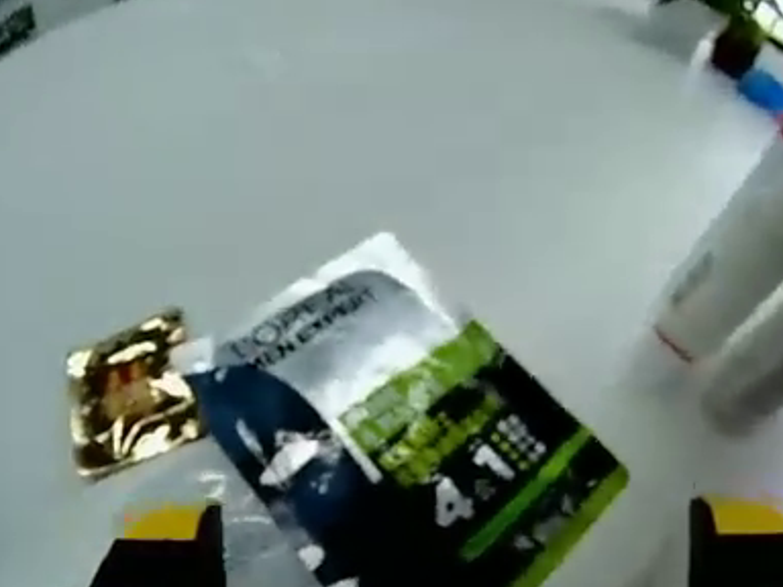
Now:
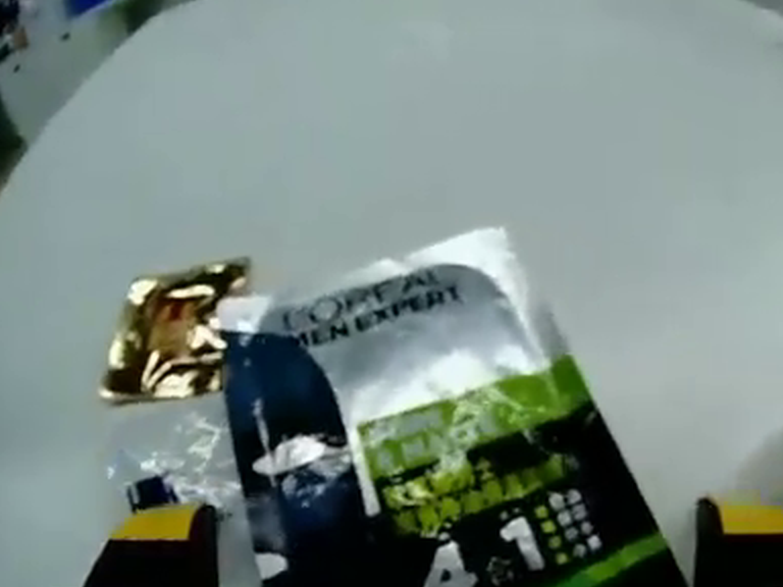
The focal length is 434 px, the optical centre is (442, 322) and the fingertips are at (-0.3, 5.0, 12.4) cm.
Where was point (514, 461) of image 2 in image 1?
[463, 406]
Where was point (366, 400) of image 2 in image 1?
[334, 395]
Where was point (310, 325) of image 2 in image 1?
[259, 349]
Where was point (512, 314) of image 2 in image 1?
[419, 300]
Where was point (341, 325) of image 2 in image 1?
[286, 342]
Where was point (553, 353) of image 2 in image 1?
[461, 321]
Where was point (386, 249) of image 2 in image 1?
[292, 270]
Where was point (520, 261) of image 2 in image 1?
[414, 257]
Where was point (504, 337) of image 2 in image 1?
[420, 318]
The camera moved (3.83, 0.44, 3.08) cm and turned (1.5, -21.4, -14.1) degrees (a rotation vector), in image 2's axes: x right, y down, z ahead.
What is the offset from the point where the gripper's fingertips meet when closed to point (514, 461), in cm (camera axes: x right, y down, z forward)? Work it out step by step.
Match in image 1: (463, 406)
Lens distortion: small
Without the rotation = (463, 406) rotated by (-1.5, 21.4, 14.1) degrees = (610, 450)
Parallax in x = 610 - 514 = 96 px
Pixels from centre = 610 - 442 = 168 px
Depth = (focal length · move right - pixels from centre · move ahead) / parallax = (434 · 3.83 - 168 · 3.08) / 96 = (1662.22 - 517.44) / 96 = 1144.78 / 96 = 11.9 cm
Right of the camera ≈ 2.1 cm
Down from the camera ≈ 4.0 cm
Offset = (right, down, depth) - fingertips = (2.1, 4.0, 11.9) - (-0.3, 5.0, 12.4) = (2.4, -1.0, -0.5) cm
Between the fingers? maybe
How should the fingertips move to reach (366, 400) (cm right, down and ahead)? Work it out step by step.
Match in image 1: (334, 395)
Lens distortion: small
Without the rotation = (334, 395) rotated by (-1.5, 21.4, 14.1) degrees = (481, 396)
Parallax in x = 481 - 366 = 115 px
Pixels from centre = 481 - 442 = 39 px
Depth = (focal length · move right - pixels from centre · move ahead) / parallax = (434 · 3.83 - 39 · 3.08) / 115 = (1662.22 - 120.12) / 115 = 1542.1 / 115 = 13.4 cm
Right of the camera = (x - centre x) · depth / focal length = (366 - 442) · 13.4 / 434 = -2.3 cm
Down from the camera = (y - centre y) · depth / focal length = (400 - 322) · 13.4 / 434 = 2.4 cm
Offset = (right, down, depth) - fingertips = (-2.3, 2.4, 13.4) - (-0.3, 5.0, 12.4) = (-2.0, -2.6, 1.0) cm
Between the fingers? no
